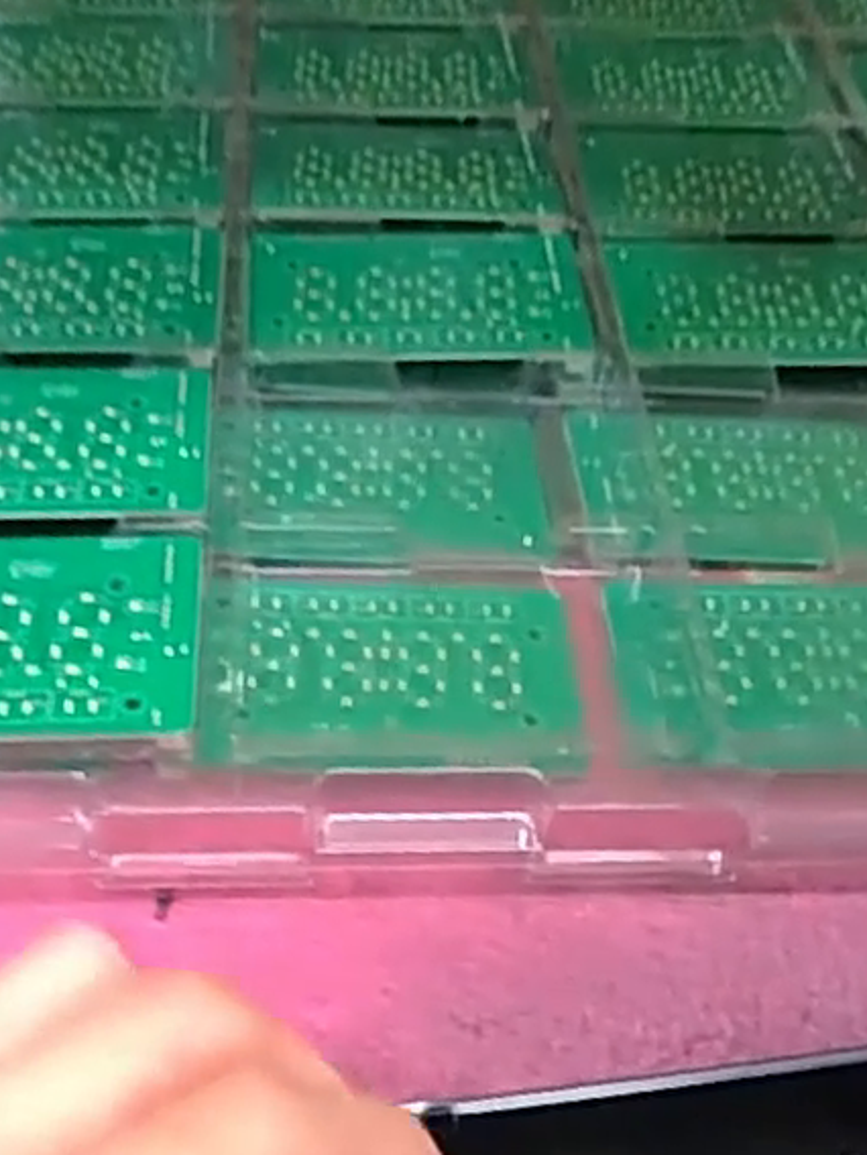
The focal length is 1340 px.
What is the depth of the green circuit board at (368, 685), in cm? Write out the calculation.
Edge pixels: (204, 667), (576, 680)
Actual span ≈ 9.5 cm
Apparent span = sqrt((576 - 204)^2 + (680 - 667)^2) = 372 px
Distance from the camera = focal length * actual span / apparent span = 1340 * 9.5 / 372 = 34.2 cm
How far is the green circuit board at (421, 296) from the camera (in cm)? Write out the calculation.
Edge pixels: (248, 298), (586, 298)
Actual span ≈ 10.8 cm
Apparent span = 586 - 248 = 338 px
Distance from the camera = focal length * actual span / apparent span = 1340 * 10.8 / 338 = 42.8 cm
